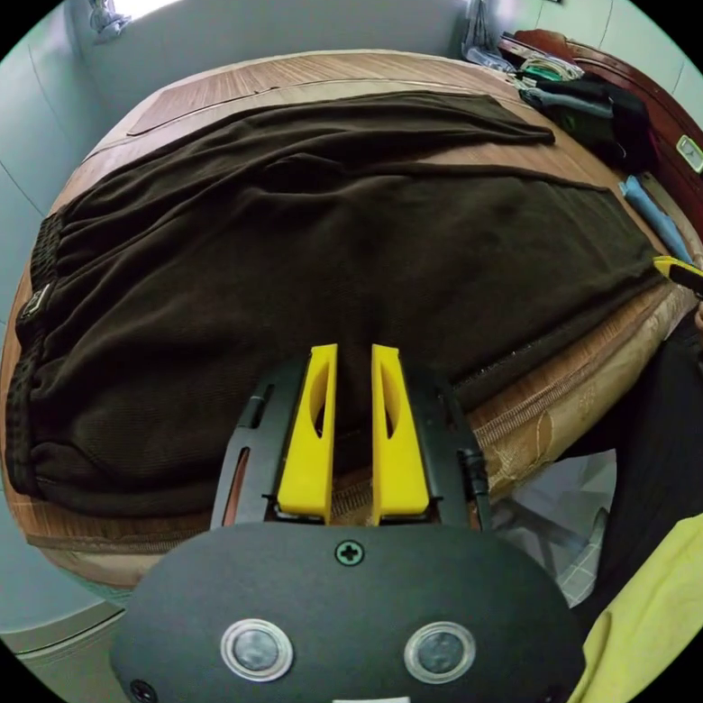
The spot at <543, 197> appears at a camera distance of 0.25 m.
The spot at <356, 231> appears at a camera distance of 0.19 m.
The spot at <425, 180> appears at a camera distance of 0.23 m.
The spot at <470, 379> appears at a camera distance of 0.16 m.
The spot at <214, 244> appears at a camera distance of 0.18 m.
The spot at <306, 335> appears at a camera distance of 0.16 m.
